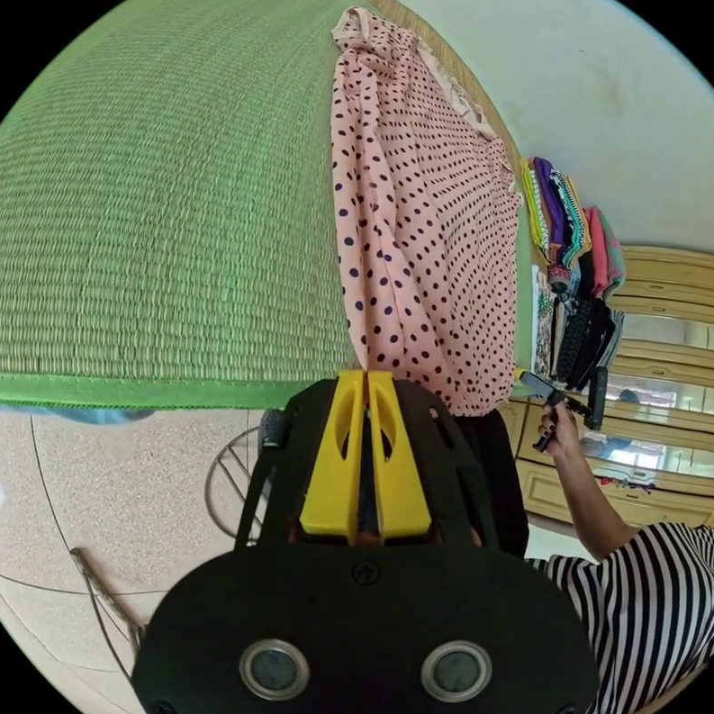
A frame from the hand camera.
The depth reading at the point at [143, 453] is 0.533 m.
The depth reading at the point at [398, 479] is 0.070 m.
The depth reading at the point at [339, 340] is 0.200 m.
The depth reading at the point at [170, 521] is 0.562 m.
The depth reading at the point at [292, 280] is 0.169 m.
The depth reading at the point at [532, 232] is 0.738 m.
